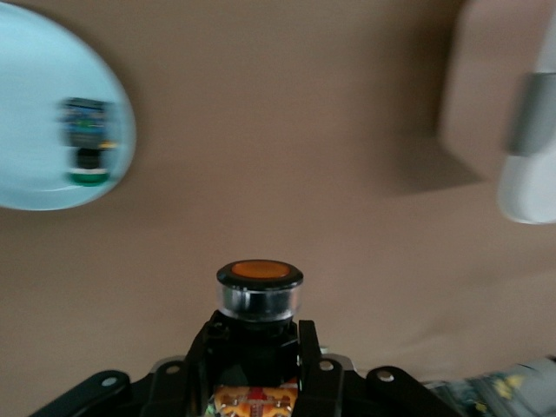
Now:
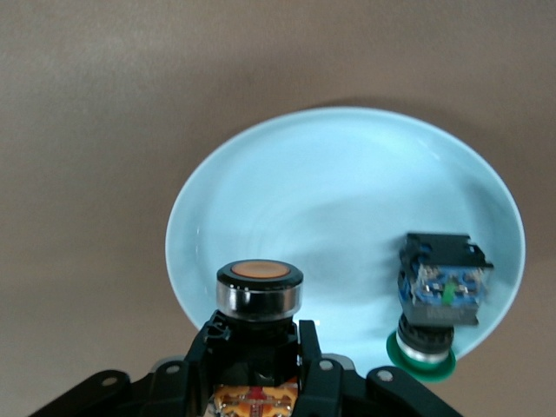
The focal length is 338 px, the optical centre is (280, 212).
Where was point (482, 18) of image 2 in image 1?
out of view
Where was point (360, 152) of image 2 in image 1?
[23, 37]
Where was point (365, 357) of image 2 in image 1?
[64, 190]
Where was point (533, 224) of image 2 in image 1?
[142, 100]
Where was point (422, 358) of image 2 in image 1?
[81, 172]
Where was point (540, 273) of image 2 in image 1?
[156, 132]
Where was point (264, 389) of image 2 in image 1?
moved
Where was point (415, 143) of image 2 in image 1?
[55, 37]
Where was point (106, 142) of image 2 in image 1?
out of view
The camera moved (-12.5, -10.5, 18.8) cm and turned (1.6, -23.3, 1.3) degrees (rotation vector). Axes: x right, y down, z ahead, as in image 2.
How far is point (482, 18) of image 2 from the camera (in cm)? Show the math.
Match in image 1: out of view, so can't triangulate
Depth ~ 12.9 cm
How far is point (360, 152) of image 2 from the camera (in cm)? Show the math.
Match in image 1: (23, 37)
Lens distortion: small
With the camera's turn undone = (23, 37) rotated by (-1.6, 23.3, -1.3) degrees = (195, 82)
Shift in x = 195 - 360 = -165 px
Pixels from centre = 195 - 280 = -85 px
Depth = (focal length * move right - pixels from centre * move ahead) / shift = (338 * (-12.5) - (-85) * 18.8) / (-165) = (-4225 - (-1598)) / (-165) = -2627 / (-165) = 15.9 cm
